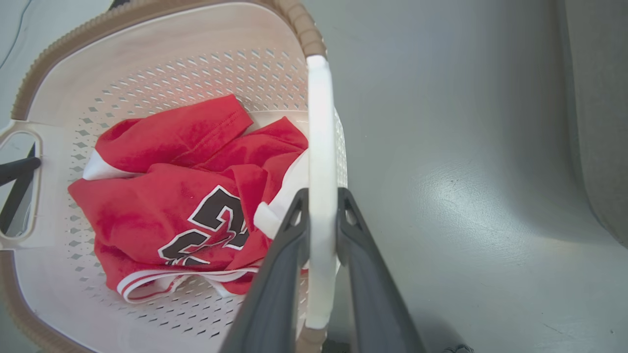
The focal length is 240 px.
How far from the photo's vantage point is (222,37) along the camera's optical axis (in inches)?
6.28

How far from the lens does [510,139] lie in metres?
0.206

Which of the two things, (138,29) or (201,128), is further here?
(201,128)

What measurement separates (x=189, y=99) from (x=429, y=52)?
23.7 centimetres

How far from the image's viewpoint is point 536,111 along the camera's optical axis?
20.3cm

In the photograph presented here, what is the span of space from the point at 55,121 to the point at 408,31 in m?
0.338

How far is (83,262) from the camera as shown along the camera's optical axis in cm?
21.1

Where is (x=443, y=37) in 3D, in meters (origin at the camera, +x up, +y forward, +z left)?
(0.134, 0.228, -0.125)

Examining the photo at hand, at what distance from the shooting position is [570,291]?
18.3 centimetres

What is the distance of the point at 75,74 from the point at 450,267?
1.152ft

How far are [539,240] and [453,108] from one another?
13.4 centimetres

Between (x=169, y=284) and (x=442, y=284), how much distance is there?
245 millimetres

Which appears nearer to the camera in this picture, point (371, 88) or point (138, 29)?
point (138, 29)

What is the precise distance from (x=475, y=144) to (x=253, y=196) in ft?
0.657

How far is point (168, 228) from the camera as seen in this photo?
0.188 m

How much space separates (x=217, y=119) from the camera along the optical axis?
0.730 ft

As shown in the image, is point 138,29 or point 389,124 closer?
point 138,29

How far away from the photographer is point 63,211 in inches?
8.28

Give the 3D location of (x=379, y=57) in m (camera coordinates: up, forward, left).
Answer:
(0.121, 0.245, -0.067)

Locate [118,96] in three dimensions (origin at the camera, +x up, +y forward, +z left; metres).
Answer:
(0.072, 0.212, 0.178)

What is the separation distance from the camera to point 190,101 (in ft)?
0.761
